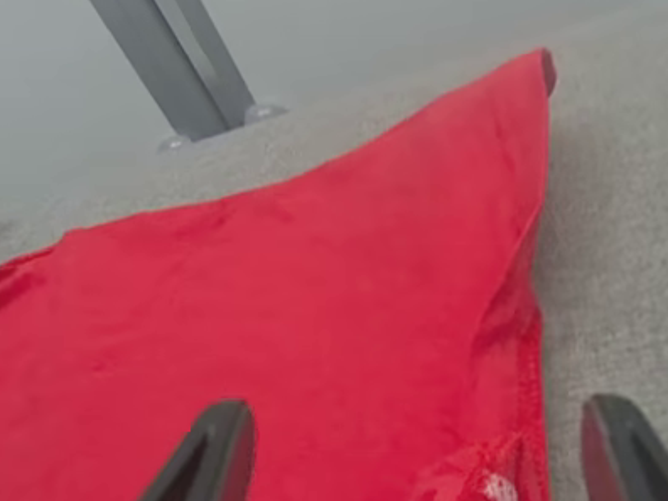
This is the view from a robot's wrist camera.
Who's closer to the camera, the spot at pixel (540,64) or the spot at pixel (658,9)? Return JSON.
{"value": "spot at pixel (540,64)"}
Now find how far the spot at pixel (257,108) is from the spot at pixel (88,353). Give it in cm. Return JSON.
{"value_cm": 45.8}
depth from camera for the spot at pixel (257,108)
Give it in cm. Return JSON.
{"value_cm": 67.9}
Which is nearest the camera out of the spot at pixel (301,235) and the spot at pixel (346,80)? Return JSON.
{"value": "spot at pixel (301,235)"}
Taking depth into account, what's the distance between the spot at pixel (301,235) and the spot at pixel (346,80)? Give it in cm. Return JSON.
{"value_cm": 42.4}
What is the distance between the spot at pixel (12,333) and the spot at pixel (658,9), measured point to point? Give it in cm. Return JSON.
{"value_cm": 25.0}
